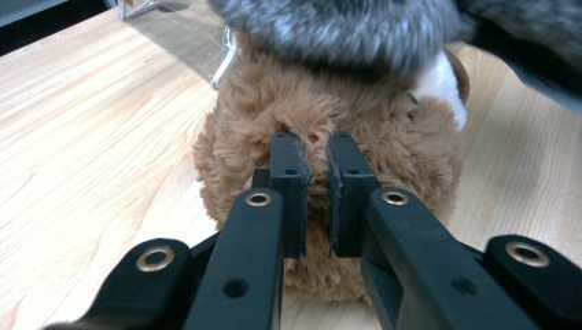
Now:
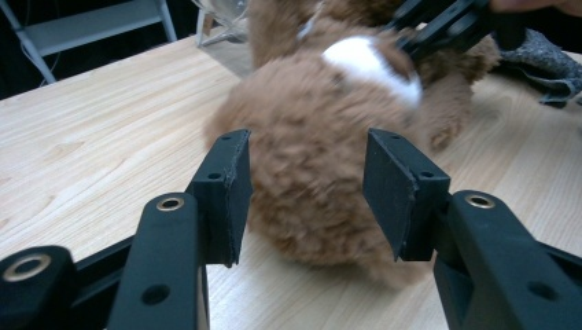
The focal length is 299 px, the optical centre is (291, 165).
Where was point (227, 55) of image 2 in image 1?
[157, 28]
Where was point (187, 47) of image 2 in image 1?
[109, 22]
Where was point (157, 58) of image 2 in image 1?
[73, 39]
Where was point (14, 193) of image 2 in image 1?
out of view
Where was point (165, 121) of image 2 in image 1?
[84, 120]
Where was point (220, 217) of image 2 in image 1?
on the gripper
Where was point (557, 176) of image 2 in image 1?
[527, 141]
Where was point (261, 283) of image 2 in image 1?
hidden
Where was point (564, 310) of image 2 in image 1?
on the gripper
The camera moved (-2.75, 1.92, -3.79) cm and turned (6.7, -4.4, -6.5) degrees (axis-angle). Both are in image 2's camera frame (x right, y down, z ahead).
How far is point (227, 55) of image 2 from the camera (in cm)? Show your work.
Match in image 1: (157, 28)
Lens distortion: small
With the camera's turn undone = (157, 28) rotated by (-6.7, 4.4, 6.5) degrees = (202, 60)
Shift in x = 202 - 227 = -25 px
Pixels from centre = 202 - 291 = -89 px
Depth = (focal length × move right - pixels from centre × move ahead) / shift = (299 × (-2.75) - (-89) × (-3.79)) / (-25) = (-822.25 - 337.31) / (-25) = -1159.56 / (-25) = 46.4 cm
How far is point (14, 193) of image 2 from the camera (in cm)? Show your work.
Match in image 1: out of view, so can't triangulate
Depth ≈ 26.2 cm
